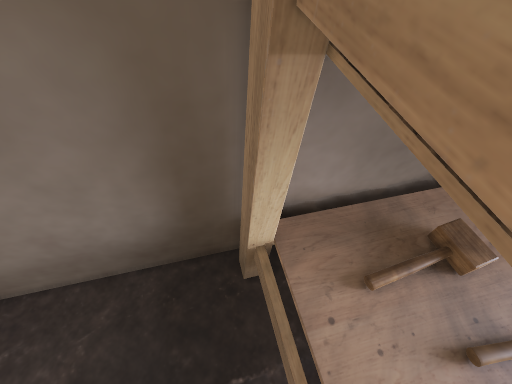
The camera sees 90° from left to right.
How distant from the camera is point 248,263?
2.364 ft

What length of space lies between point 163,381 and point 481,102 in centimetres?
81.8

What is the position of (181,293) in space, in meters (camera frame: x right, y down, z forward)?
(-0.226, 0.308, 0.780)

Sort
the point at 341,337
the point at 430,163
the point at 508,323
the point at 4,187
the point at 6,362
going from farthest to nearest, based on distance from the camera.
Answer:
the point at 6,362 → the point at 508,323 → the point at 341,337 → the point at 4,187 → the point at 430,163

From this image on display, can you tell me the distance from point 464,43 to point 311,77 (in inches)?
8.32

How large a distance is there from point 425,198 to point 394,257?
0.245 metres

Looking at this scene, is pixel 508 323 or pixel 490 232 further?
pixel 508 323

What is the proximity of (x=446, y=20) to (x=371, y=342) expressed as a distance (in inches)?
22.59

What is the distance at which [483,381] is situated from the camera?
49.0 cm

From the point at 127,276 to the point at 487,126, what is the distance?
2.953ft

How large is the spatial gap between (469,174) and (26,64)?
44.2 cm

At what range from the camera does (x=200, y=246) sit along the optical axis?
79.7 cm

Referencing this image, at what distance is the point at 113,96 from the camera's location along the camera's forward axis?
36.5 centimetres

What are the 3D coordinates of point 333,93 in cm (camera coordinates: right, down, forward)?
(14.0, -17.8, 46.3)

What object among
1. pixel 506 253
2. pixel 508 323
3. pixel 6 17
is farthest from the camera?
pixel 508 323

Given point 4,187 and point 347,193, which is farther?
point 347,193

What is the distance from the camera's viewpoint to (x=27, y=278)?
68.3 centimetres

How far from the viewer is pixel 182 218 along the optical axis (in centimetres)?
65.1

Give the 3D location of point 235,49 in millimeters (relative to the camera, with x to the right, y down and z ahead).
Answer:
(-29, -199, 358)

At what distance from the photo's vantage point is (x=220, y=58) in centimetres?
36.2

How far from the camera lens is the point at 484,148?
0.103 meters

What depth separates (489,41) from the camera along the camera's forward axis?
95mm

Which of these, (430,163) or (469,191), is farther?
(430,163)
